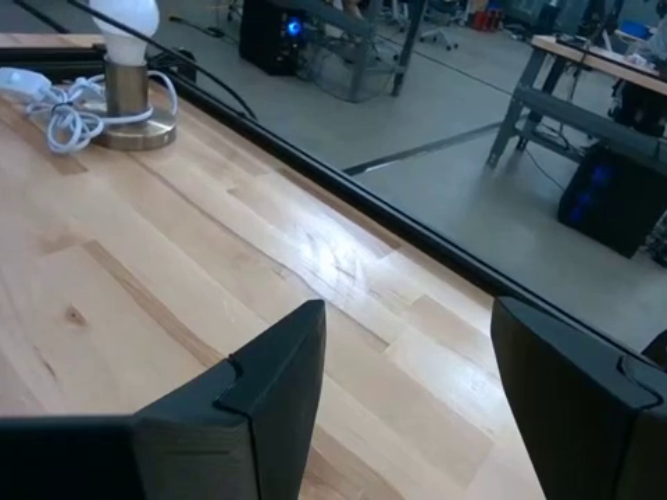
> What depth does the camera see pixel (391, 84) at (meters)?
about 3.72 metres
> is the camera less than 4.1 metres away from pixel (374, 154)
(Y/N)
Y
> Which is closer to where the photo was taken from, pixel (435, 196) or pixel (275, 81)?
pixel (435, 196)
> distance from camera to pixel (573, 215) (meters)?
about 2.46 metres
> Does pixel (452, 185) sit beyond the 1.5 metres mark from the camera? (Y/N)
Y
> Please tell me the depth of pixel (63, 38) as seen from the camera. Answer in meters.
about 0.70 metres
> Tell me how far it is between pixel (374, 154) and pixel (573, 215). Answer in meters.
about 1.19 metres
